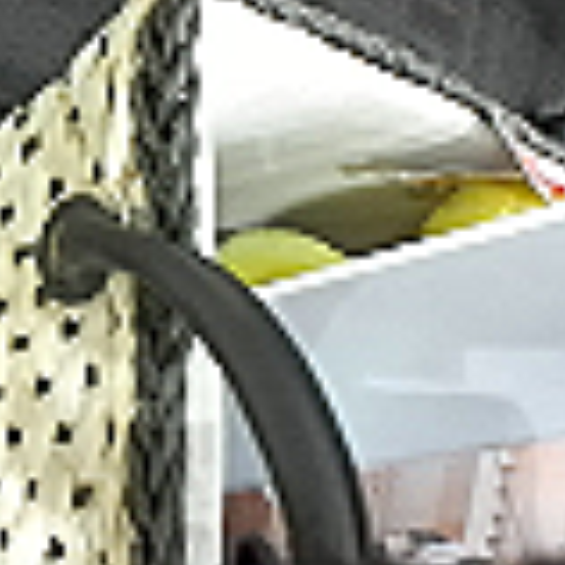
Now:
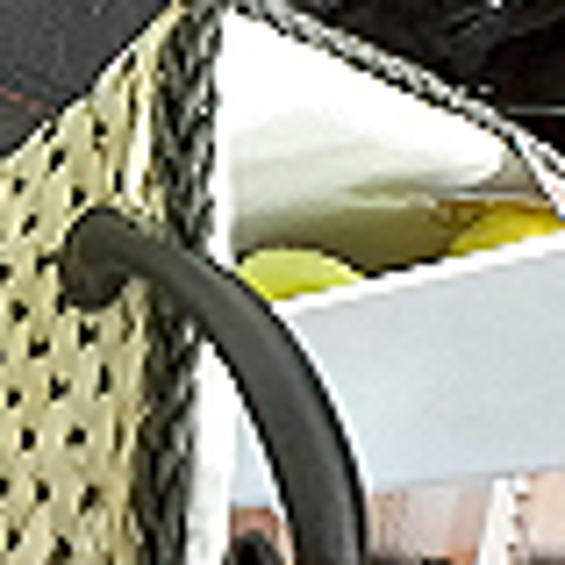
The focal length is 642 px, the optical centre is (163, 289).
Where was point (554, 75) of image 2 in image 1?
out of view
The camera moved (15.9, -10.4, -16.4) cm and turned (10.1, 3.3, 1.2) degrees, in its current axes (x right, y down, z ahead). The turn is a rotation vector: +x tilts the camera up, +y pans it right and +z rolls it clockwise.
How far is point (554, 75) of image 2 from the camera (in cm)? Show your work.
Match in image 1: out of view, so can't triangulate
Depth by eye ≈ 105.9 cm
